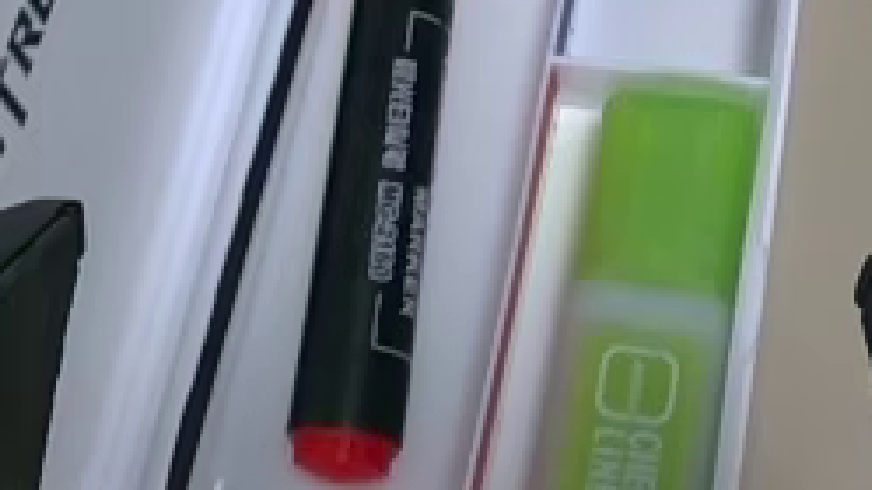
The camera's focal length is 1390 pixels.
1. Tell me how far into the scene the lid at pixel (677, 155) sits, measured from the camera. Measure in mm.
It's 224 mm away.
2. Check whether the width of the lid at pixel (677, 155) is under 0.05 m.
yes
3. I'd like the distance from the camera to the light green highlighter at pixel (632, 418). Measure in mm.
Estimated at 209 mm.
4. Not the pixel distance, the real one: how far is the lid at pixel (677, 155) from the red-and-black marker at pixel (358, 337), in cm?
Just about 6 cm.
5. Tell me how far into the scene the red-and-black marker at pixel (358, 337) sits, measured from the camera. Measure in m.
Roughly 0.22 m.
